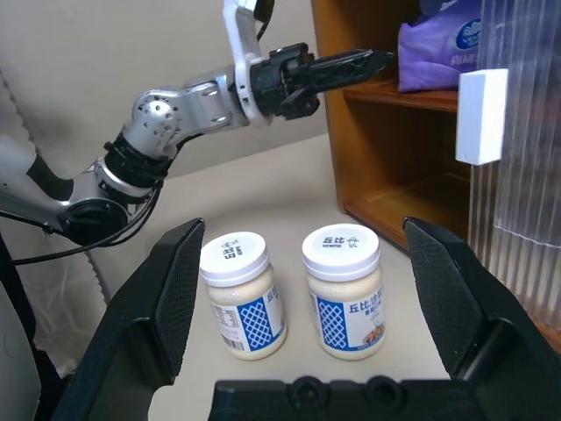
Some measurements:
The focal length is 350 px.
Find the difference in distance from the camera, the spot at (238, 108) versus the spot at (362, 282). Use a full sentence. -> The depth of the spot at (238, 108) exceeds that of the spot at (362, 282) by 9.4 centimeters.
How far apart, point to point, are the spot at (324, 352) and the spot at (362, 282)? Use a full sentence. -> The spot at (324, 352) and the spot at (362, 282) are 7.9 centimeters apart.
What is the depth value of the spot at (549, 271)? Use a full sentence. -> Relative to the camera, the spot at (549, 271) sits at a depth of 21.4 centimeters.
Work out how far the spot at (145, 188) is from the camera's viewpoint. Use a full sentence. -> The spot at (145, 188) has a depth from the camera of 37.6 centimeters.
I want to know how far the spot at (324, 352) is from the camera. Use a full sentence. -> Measured from the camera, the spot at (324, 352) is 27.2 centimeters away.
